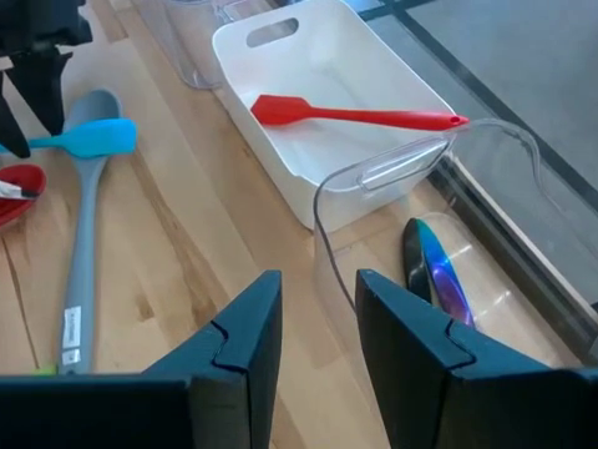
- I want to know how far pixel (289, 382) is from the camera. Measure in m. A rough figure will do.
= 0.29
- Camera-to-pixel (373, 400) range? Measure in m. A rough figure will do.
= 0.29
- the depth at pixel (136, 286)? Measure in m. A rough figure will do.
= 0.32
- In this picture, how far from the camera is pixel (96, 183)? Measure in m. A rough figure will do.
= 0.35
- Tell which is farther away: pixel (112, 200) or pixel (49, 346).
= pixel (112, 200)
- What's the distance to pixel (339, 381) from the camera position? Measure in m. A rough figure will do.
= 0.30
